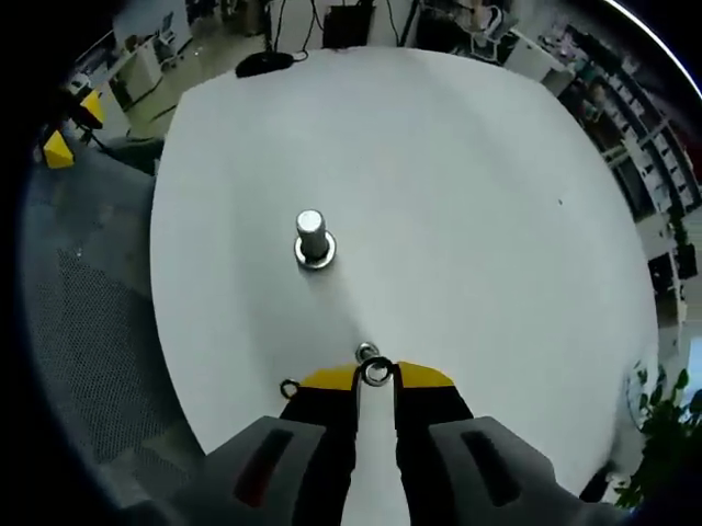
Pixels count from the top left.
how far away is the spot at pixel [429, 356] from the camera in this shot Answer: 19.2 centimeters
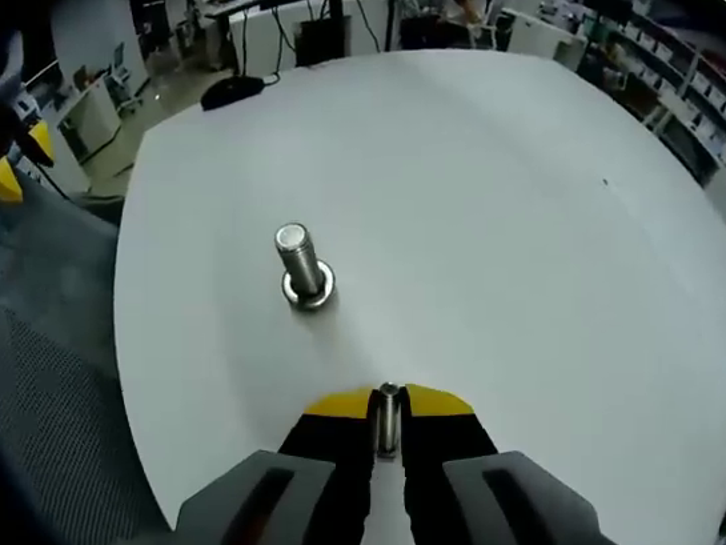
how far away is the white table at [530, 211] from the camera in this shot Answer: 23.4 centimeters
